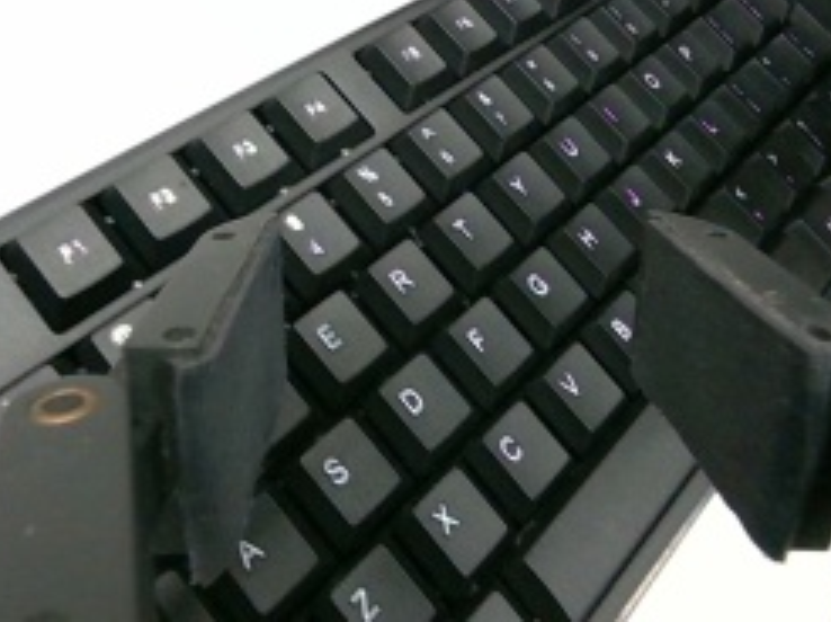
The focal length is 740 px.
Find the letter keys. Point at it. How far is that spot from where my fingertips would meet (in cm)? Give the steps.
Where the fingertips would meet: pixel (464, 265), depth ≈ 11.4 cm
Letter keys: pixel (481, 383), depth ≈ 14.1 cm
Forward = object depth − fingertip depth = 14.1 − 11.4 = 2.7 cm
Right of the fingertips ≈ 0.6 cm
Down from the fingertips ≈ 2.5 cm
Total distance = √(forward² + right² + down²) = √(2.7² + 0.6² + 2.5²) = 3.7 cm
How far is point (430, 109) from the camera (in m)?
0.17
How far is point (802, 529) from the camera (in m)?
0.07
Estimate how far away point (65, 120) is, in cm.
16.2
